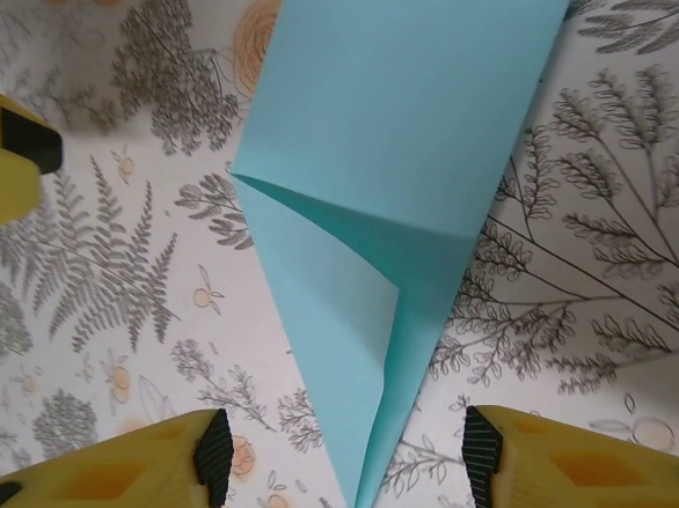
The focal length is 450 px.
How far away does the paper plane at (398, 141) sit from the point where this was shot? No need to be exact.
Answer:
Seen from the camera, the paper plane at (398, 141) lies at a depth of 0.15 m.
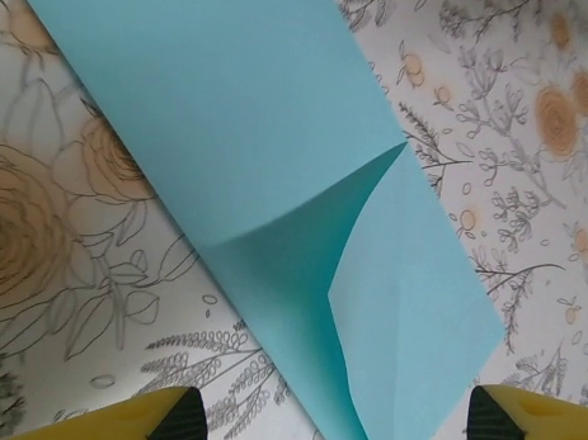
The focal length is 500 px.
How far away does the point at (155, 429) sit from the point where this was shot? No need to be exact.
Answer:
Seen from the camera, the point at (155, 429) lies at a depth of 0.07 m.
